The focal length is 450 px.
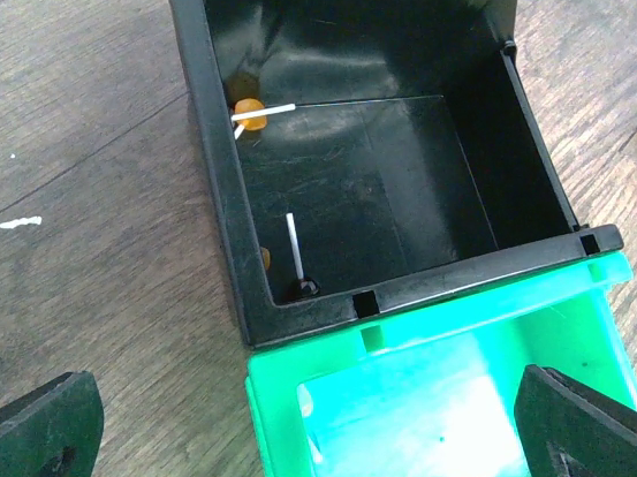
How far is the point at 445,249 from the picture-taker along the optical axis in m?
0.232

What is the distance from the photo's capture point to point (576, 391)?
7.9cm

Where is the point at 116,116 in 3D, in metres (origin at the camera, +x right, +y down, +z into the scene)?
(-0.091, -0.055, 0.199)

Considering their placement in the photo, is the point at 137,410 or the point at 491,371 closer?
the point at 137,410

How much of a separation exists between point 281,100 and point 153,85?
60 mm

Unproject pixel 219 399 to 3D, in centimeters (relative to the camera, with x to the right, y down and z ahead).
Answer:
(-4.1, 6.6, 18.4)

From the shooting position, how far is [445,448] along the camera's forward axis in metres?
0.205

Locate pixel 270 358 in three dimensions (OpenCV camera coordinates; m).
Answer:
(-0.013, 0.031, 0.116)

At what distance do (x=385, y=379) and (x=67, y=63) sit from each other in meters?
0.202

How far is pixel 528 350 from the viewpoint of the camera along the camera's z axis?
0.232m

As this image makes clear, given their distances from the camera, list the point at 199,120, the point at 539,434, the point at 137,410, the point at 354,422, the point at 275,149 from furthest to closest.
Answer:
1. the point at 275,149
2. the point at 354,422
3. the point at 137,410
4. the point at 199,120
5. the point at 539,434

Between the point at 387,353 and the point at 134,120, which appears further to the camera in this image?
the point at 134,120

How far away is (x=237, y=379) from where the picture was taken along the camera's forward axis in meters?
0.188

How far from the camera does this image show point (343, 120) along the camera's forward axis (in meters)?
0.232

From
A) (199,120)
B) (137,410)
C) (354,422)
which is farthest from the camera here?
(354,422)

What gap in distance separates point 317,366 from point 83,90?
0.538 feet

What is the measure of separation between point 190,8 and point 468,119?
0.164 metres

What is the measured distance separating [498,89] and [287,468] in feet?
0.647

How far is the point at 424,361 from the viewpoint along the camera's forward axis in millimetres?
213

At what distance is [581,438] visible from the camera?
0.075 meters

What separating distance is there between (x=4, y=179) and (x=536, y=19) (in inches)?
12.97

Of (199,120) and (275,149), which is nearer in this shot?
(199,120)

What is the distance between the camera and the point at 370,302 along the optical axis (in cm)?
12.7
